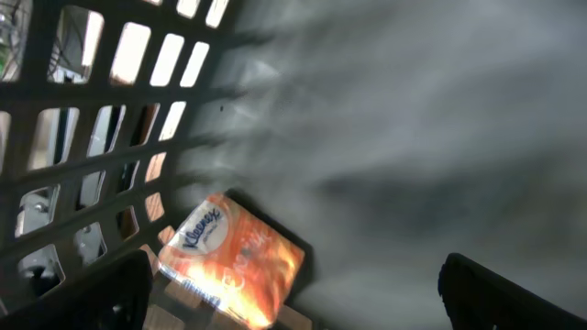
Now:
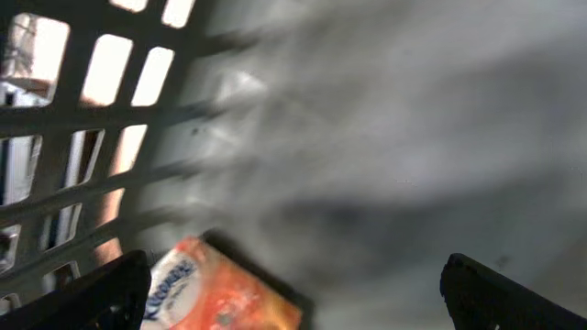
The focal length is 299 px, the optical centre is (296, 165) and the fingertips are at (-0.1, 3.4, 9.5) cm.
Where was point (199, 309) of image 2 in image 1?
[227, 243]
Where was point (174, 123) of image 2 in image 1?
[207, 101]
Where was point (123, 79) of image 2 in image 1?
[175, 66]
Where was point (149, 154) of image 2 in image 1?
[187, 125]
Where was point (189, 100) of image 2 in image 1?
[219, 83]
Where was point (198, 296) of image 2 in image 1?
[226, 234]
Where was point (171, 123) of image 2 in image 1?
[204, 101]
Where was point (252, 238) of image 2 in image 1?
[265, 196]
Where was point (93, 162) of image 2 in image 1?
[150, 129]
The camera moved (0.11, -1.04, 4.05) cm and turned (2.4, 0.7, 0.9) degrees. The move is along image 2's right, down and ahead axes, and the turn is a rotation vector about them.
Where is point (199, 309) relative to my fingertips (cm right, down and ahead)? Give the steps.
In image 1: (227, 243)
Lens distortion: small
With the camera's turn undone = (227, 243) rotated by (-2.4, -0.7, -0.9) degrees = (224, 258)
Disparity in y = 258 − 309 = -51 px
Pixels from centre = 258 − 165 = 93 px
Depth = (focal length × move down − pixels from centre × move ahead) / disparity = (299 × (-1.04) − 93 × 4.05) / (-51) = (-310.96 − 376.65) / (-51) = -687.61 / (-51) = 13.5 cm
Right of the camera = (x − centre x) × depth / focal length = (199 − 296) × 13.5 / 299 = -4.4 cm
Down from the camera = (y − centre y) × depth / focal length = (309 − 165) × 13.5 / 299 = 6.5 cm
Offset = (right, down, depth) − fingertips = (-4.4, 6.5, 13.5) − (-0.1, 3.4, 9.5) = (-4.3, 3.1, 4.0) cm
Between the fingers? no
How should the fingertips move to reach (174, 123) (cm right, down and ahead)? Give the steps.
In image 1: (207, 101)
Lens distortion: small
With the camera's turn undone = (207, 101) rotated by (-2.4, -0.7, -0.9) degrees = (203, 115)
Disparity in x = 203 − 174 = 29 px
Pixels from centre = 203 − 296 = -93 px
Depth = (focal length × move right − pixels from centre × move ahead) / disparity = (299 × 0.11 − (-93) × 4.05) / 29 = (32.89 − (-376.65)) / 29 = 409.54 / 29 = 14.1 cm
Right of the camera = (x − centre x) × depth / focal length = (174 − 296) × 14.1 / 299 = -5.8 cm
Down from the camera = (y − centre y) × depth / focal length = (123 − 165) × 14.1 / 299 = -2.0 cm
Offset = (right, down, depth) − fingertips = (-5.8, -2.0, 14.1) − (-0.1, 3.4, 9.5) = (-5.7, -5.4, 4.6) cm
Between the fingers? no
